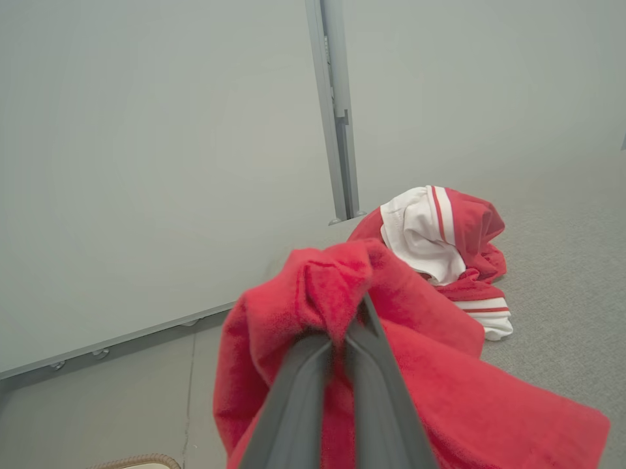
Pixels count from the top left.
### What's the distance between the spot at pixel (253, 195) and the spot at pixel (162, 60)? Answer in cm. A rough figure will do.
32cm.

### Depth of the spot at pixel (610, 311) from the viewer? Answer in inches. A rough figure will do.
11in.

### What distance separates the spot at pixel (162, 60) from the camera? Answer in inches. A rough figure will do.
25in.

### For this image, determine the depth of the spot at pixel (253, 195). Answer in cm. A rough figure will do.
80cm.

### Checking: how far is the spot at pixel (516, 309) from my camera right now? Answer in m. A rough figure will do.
0.30m.

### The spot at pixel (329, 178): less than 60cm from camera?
No.

